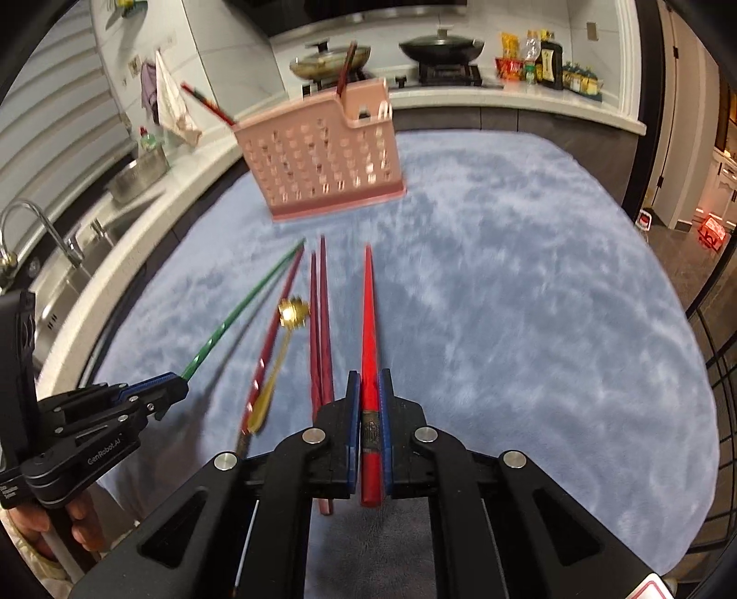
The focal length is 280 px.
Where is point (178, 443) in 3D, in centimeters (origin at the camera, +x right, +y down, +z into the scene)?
(-16.2, 11.3, 18.1)

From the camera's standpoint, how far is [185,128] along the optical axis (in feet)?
2.223

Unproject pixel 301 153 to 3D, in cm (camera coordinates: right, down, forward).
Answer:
(-7.8, -17.7, 28.2)

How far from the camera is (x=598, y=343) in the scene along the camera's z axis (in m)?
0.160

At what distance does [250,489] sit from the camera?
6.1cm

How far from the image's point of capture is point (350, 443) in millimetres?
79

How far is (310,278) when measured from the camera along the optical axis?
0.267 meters

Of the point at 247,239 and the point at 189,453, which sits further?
the point at 247,239

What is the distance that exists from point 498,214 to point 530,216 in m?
0.037

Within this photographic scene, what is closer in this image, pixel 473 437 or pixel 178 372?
pixel 473 437

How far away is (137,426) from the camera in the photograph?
107 millimetres

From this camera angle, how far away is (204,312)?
0.886ft

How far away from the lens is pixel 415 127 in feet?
2.373

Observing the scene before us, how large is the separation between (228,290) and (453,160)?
354 mm

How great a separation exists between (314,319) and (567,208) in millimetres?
300

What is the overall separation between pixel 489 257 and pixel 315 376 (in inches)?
6.93

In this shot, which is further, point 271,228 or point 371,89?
point 271,228
